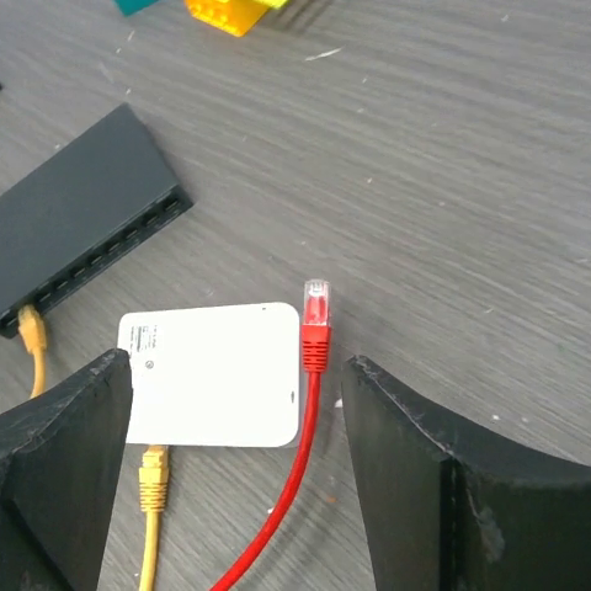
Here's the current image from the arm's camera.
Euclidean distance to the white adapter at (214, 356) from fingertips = 11.9 centimetres
